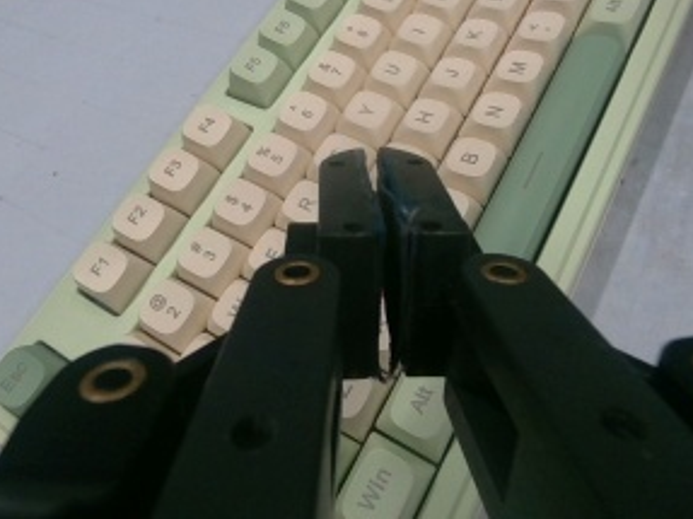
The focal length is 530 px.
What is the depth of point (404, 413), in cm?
12.7
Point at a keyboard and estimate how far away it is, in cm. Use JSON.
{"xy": [472, 54], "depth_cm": 17.6}
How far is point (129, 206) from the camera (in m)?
0.166
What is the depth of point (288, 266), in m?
0.081
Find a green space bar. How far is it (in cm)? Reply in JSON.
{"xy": [515, 223], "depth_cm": 14.5}
